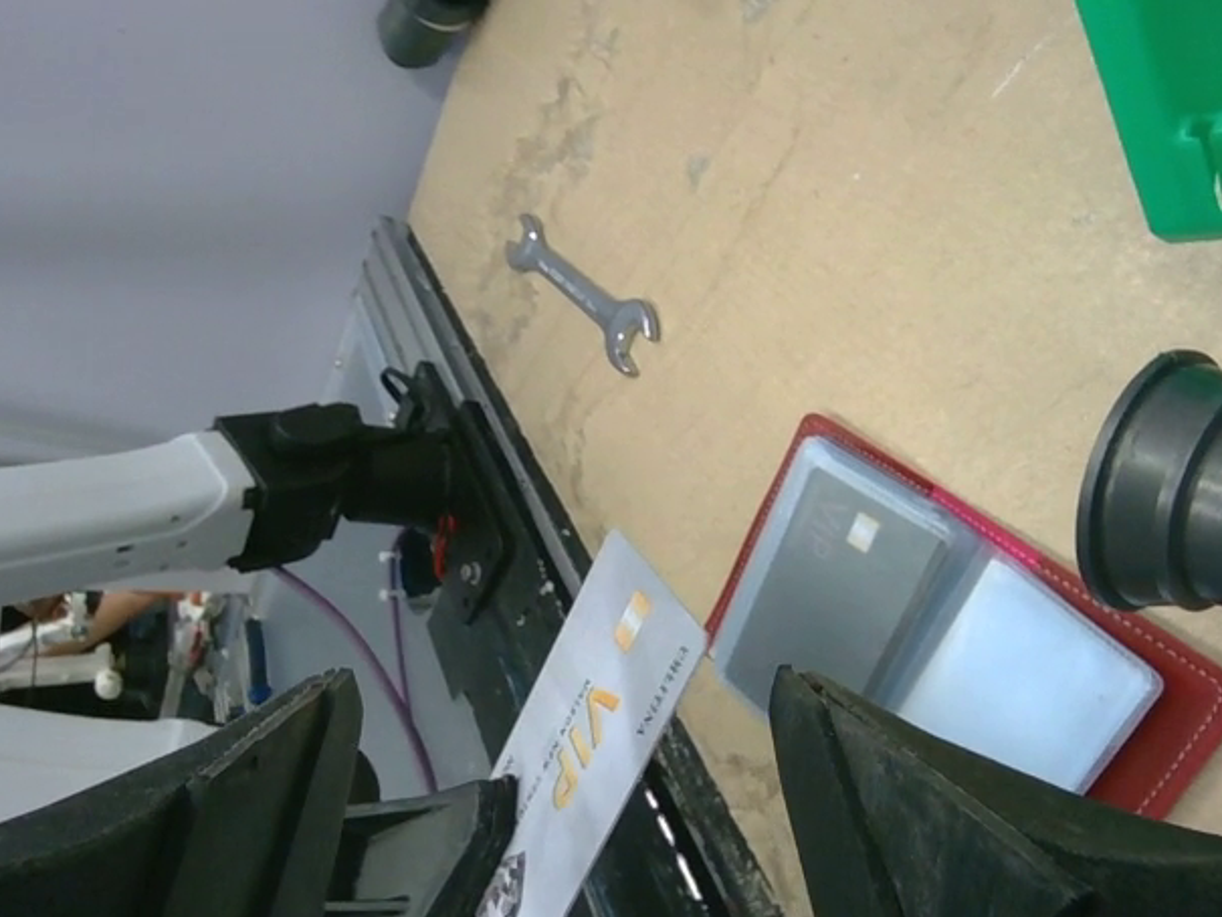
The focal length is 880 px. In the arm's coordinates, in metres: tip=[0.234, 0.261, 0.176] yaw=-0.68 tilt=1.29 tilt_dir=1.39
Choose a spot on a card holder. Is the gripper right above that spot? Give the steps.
Card holder: pixel (1182, 726)
Going straight down, the gripper lands at: (1062, 713)
Gap right in the image ≈ 0.024 m
Gap up in the image ≈ -0.004 m
Image right, in the arm's axes = (cos(yaw), sin(yaw)) = (cos(-0.68), sin(-0.68)) = (0.778, -0.629)
Image up, in the arm's axes = (-sin(yaw), cos(yaw)) = (0.629, 0.778)
Move = gap right × image right + gap up × image up = 0.024 × (0.778, -0.629) + (-0.004) × (0.629, 0.778) = (0.016, -0.018) m
New position = tip + move = (0.234, 0.261) + (0.016, -0.018) = (0.250, 0.243) m
Distance to move = √(0.016² + (-0.018)²) = 0.024 m
Lined up (within 0.02 m)? 0.024 ≥ 0.02, so no
